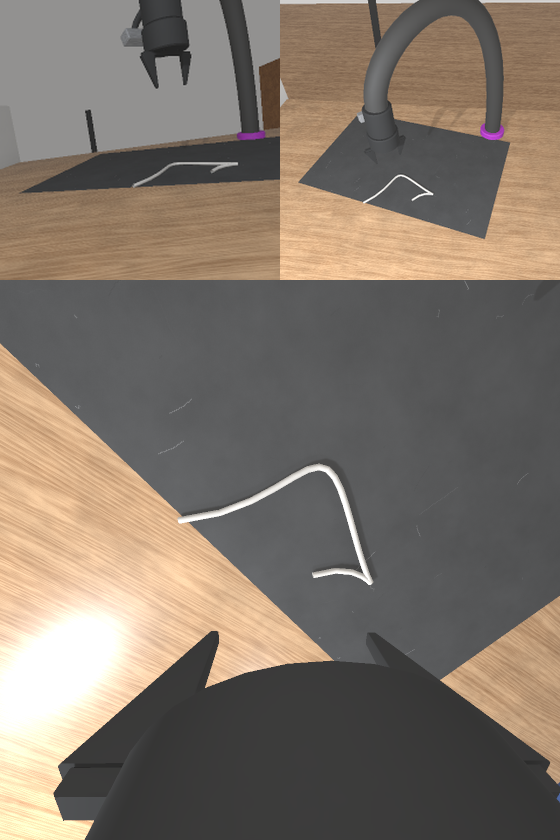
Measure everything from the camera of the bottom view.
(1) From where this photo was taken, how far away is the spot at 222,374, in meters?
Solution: 0.234
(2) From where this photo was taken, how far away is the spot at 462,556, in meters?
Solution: 0.305
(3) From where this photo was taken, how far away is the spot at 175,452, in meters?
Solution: 0.250
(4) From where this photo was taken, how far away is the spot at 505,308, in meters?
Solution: 0.234
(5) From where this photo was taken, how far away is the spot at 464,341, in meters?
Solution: 0.239
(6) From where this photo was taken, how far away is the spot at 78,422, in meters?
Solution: 0.238
